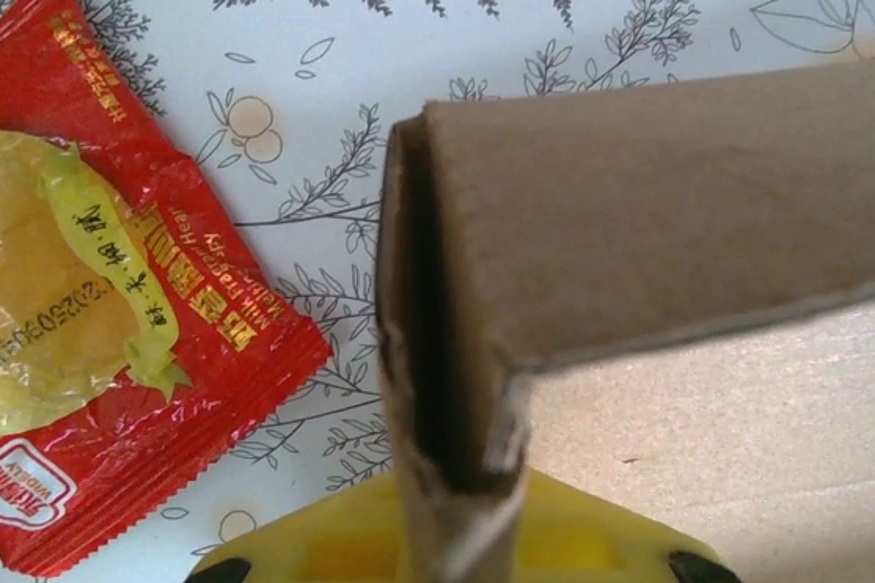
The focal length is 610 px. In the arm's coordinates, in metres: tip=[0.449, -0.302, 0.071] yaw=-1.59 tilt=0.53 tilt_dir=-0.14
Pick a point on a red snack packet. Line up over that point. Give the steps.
Red snack packet: pixel (99, 294)
Where the gripper would land: (443, 428)
Error right in the image ≈ -0.073 m
Error up in the image ≈ 0.032 m
Image right, in the arm's axes = (cos(yaw), sin(yaw)) = (cos(-1.59), sin(-1.59)) = (-0.019, -1.000)
Image up, in the arm's axes = (-sin(yaw), cos(yaw)) = (1.000, -0.019)
Move = error right · image right + error up · image up = -0.073 · (-0.019, -1.000) + 0.032 · (1.000, -0.019) = (0.033, 0.072) m
Goal = tip + move = (0.449, -0.302) + (0.033, 0.072) = (0.482, -0.230) m
Distance to move = √(0.033² + 0.072²) = 0.079 m
Lined up before moving (within 0.02 m)? 0.079 ≥ 0.02, so no
